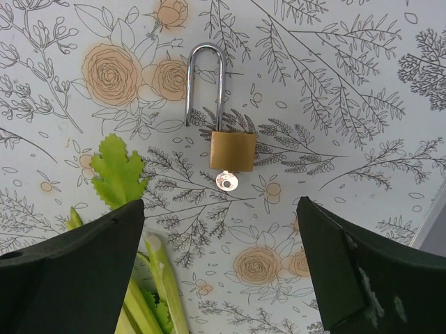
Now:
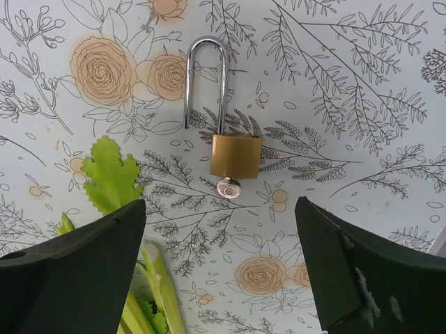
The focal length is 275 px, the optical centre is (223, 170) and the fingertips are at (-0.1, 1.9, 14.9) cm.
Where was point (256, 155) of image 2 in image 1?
[251, 150]
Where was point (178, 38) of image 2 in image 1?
[180, 45]
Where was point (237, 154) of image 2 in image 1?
[234, 149]
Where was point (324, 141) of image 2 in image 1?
[313, 137]
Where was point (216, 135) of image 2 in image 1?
[214, 132]
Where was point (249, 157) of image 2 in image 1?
[245, 152]
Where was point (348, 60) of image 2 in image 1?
[332, 63]
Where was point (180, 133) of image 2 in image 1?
[182, 130]
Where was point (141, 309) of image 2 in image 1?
[144, 299]
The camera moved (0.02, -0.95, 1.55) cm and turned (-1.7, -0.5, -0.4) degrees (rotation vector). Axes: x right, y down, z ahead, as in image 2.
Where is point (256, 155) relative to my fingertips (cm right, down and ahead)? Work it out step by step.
In image 1: (251, 150)
Lens distortion: small
With the camera's turn undone = (251, 150) rotated by (1.7, 0.5, 0.4) degrees = (254, 142)
Shift in y = 142 - 155 = -13 px
Pixels from centre = 142 - 170 = -28 px
Depth = (focal length * move down - pixels from centre * move ahead) / shift = (275 * (-0.95) - (-28) * 1.55) / (-13) = (-261.25 - (-43.4)) / (-13) = -217.85 / (-13) = 16.8 cm
Right of the camera = (x - centre x) * depth / focal length = (256 - 223) * 16.8 / 275 = 2.0 cm
Down from the camera = (y - centre y) * depth / focal length = (155 - 170) * 16.8 / 275 = -0.9 cm
Offset = (right, down, depth) - fingertips = (2.0, -0.9, 16.8) - (-0.1, 1.9, 14.9) = (2.1, -2.8, 1.9) cm
Is that point where the fingertips would close? no
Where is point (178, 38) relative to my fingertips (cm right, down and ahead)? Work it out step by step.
In image 1: (180, 45)
Lens distortion: small
With the camera's turn undone = (180, 45) rotated by (1.7, 0.5, 0.4) degrees = (183, 35)
Shift in x = 183 - 178 = 5 px, too small to triangulate
Estimated depth ~ 15.3 cm
Right of the camera = (x - centre x) * depth / focal length = (178 - 223) * 15.3 / 275 = -2.5 cm
Down from the camera = (y - centre y) * depth / focal length = (38 - 170) * 15.3 / 275 = -7.3 cm
Offset = (right, down, depth) - fingertips = (-2.5, -7.3, 15.3) - (-0.1, 1.9, 14.9) = (-2.4, -9.2, 0.4) cm
Is that point where the fingertips would close? no
